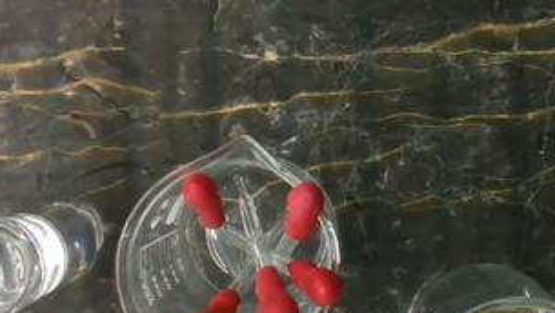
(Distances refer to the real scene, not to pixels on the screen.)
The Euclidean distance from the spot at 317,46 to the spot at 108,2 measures 10.9 centimeters.
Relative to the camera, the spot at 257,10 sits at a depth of 42.4 centimeters.
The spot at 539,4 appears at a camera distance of 40.9 centimeters.
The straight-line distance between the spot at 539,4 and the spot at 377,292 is 17.0 centimeters.
